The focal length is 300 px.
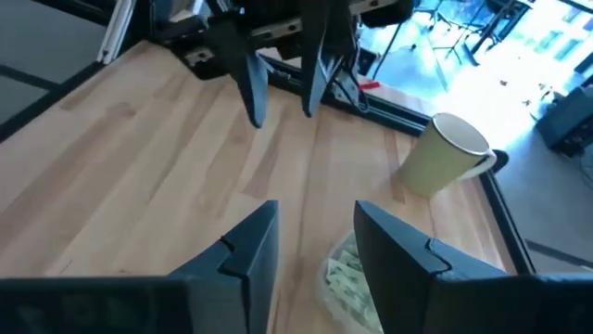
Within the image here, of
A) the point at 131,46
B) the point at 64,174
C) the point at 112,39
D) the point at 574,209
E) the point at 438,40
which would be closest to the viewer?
the point at 64,174

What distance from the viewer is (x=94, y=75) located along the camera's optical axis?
0.475 meters

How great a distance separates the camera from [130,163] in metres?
0.385

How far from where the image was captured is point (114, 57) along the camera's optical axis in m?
0.515

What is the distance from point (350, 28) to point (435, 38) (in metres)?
4.454

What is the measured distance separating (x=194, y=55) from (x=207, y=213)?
197mm

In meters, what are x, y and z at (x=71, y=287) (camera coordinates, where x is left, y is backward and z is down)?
(0.025, -0.034, 0.014)

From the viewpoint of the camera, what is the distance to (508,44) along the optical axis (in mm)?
3952

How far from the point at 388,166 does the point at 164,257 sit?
15.42 inches

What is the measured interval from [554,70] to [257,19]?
497.8 centimetres

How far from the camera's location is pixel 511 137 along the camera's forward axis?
270.1 centimetres

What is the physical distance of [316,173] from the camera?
1.566 ft

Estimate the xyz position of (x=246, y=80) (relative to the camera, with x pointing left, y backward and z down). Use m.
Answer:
(0.033, -0.210, -0.059)

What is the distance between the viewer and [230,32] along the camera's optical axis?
214mm

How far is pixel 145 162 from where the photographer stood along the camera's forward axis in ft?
1.290

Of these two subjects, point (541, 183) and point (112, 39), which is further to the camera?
point (541, 183)

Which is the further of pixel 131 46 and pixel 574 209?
pixel 574 209
